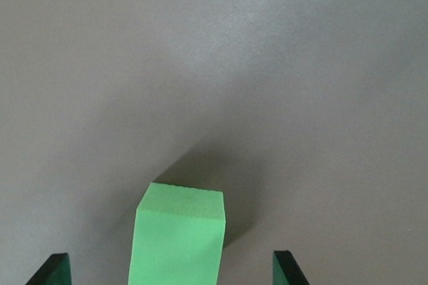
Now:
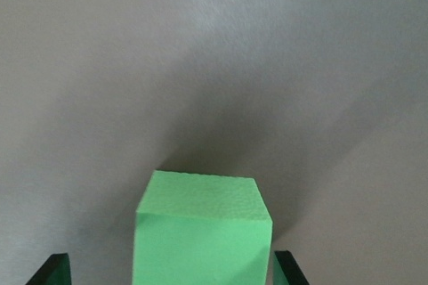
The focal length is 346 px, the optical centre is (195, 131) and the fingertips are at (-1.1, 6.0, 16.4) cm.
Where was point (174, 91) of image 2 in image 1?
[170, 125]
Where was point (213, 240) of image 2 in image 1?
[186, 232]
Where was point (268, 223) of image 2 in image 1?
[222, 221]
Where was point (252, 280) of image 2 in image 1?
[211, 261]
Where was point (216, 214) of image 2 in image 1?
[189, 214]
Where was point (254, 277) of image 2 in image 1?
[212, 258]
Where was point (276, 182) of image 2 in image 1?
[240, 194]
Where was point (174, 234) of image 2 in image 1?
[161, 226]
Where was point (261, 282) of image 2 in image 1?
[217, 262]
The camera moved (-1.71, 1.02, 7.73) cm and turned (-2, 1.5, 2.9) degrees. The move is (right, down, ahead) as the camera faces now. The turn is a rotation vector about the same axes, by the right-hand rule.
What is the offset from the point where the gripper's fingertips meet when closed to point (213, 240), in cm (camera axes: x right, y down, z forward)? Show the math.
Same point in image 1: (186, 232)
Lens distortion: small
Without the rotation = (186, 232) rotated by (2, -1.5, -2.9) degrees = (182, 220)
Disparity in x = 182 - 213 = -31 px
Pixels from centre = 182 - 195 = -13 px
Depth = (focal length · move right - pixels from centre · move ahead) / disparity = (346 · (-1.71) - (-13) · 7.73) / (-31) = (-591.66 - (-100.49)) / (-31) = -491.17 / (-31) = 15.8 cm
Right of the camera = (x - centre x) · depth / focal length = (213 - 195) · 15.8 / 346 = 0.8 cm
Down from the camera = (y - centre y) · depth / focal length = (240 - 131) · 15.8 / 346 = 5.0 cm
Offset = (right, down, depth) - fingertips = (0.8, 5.0, 15.8) - (-1.1, 6.0, 16.4) = (1.9, -1.0, -0.6) cm
Would closing now pinch that exact spot? yes
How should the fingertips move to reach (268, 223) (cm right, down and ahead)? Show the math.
Same point in image 1: (222, 221)
Lens distortion: small
Without the rotation = (222, 221) rotated by (2, -1.5, -2.9) degrees = (217, 207)
Disparity in x = 217 - 268 = -51 px
Pixels from centre = 217 - 195 = 22 px
Depth = (focal length · move right - pixels from centre · move ahead) / disparity = (346 · (-1.71) - 22 · 7.73) / (-51) = (-591.66 - 170.06) / (-51) = -761.72 / (-51) = 14.9 cm
Right of the camera = (x - centre x) · depth / focal length = (268 - 195) · 14.9 / 346 = 3.1 cm
Down from the camera = (y - centre y) · depth / focal length = (223 - 131) · 14.9 / 346 = 4.0 cm
Offset = (right, down, depth) - fingertips = (3.1, 4.0, 14.9) - (-1.1, 6.0, 16.4) = (4.2, -2.0, -1.5) cm
Would closing now pinch that exact spot? no
